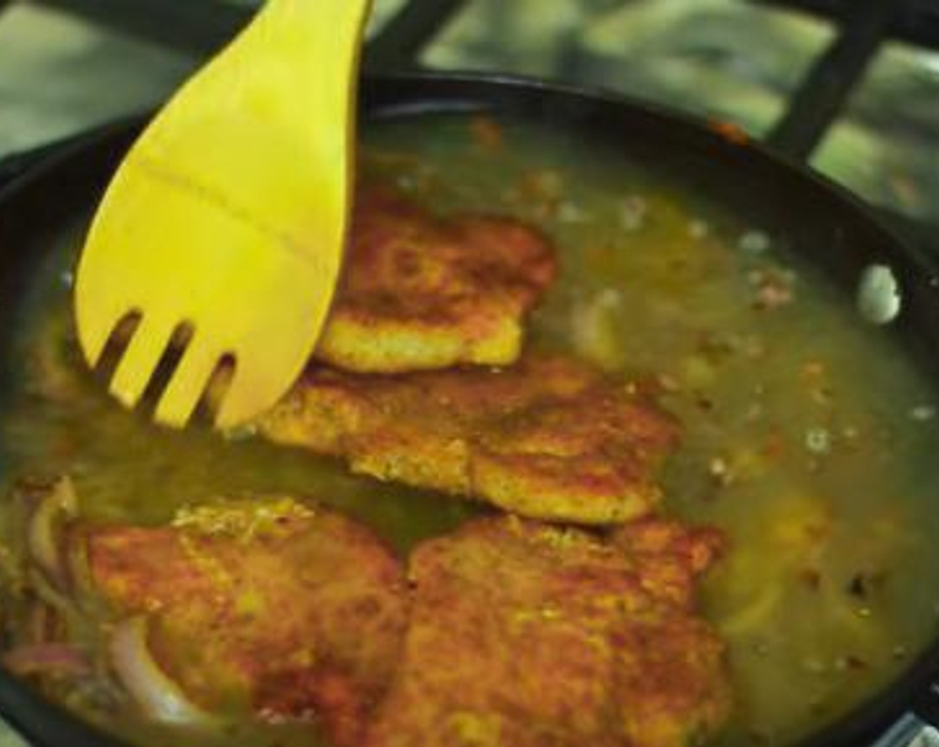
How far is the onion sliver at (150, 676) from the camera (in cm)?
72.2
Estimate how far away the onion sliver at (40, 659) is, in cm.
72.3
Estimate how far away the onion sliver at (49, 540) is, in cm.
76.1
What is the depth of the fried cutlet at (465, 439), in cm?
79.4
